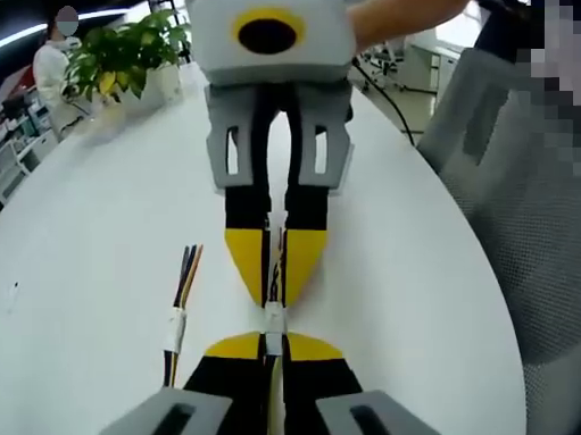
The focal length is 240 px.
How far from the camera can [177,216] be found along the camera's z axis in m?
0.23

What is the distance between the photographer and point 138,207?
0.822ft

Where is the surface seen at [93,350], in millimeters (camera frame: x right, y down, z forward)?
(-164, 112, 127)

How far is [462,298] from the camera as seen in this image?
143 mm

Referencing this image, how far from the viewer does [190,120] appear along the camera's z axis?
1.408ft

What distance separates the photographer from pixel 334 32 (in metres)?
0.08

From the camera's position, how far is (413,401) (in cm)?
10.0

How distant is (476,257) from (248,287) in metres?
0.20

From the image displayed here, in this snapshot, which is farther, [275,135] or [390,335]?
[275,135]

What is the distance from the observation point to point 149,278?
179 millimetres

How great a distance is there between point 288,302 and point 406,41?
142.55 inches

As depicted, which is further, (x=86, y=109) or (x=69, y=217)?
(x=86, y=109)

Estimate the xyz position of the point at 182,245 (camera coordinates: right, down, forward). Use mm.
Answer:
(-98, 26, 203)

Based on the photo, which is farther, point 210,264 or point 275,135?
point 275,135

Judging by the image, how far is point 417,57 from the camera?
2.39 metres

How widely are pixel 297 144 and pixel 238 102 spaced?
0.135 feet

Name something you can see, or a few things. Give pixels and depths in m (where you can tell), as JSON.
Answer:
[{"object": "white table", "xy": [63, 236]}, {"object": "grey mesh chair", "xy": [552, 201]}, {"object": "potted plant", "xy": [125, 55], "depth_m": 0.378}, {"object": "white connector", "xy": [179, 323], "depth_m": 0.144}]

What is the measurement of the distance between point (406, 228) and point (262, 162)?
0.461 feet
